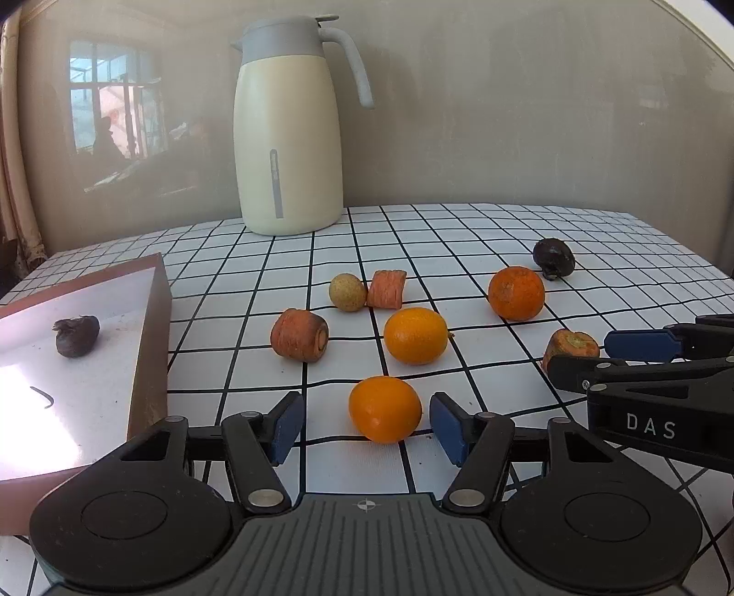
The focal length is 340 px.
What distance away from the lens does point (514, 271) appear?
0.743 ft

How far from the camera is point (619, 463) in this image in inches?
2.39

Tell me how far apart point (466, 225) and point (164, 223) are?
0.47m

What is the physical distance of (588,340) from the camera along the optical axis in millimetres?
175

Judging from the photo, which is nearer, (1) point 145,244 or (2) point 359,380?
(2) point 359,380

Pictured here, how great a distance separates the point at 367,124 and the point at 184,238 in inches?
12.04

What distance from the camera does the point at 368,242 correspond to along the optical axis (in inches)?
14.38

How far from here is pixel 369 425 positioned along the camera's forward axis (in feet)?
0.47

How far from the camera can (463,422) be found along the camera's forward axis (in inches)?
4.05

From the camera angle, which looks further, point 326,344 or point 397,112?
point 397,112

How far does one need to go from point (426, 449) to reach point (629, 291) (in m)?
0.28

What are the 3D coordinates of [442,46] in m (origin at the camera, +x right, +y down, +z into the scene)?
(0.113, -0.403, 0.386)

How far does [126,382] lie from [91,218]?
0.49m

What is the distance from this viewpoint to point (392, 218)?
1.430 ft

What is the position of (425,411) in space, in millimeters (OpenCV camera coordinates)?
(30, 49, 169)

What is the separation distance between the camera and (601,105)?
43.1cm

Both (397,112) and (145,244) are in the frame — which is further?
(397,112)
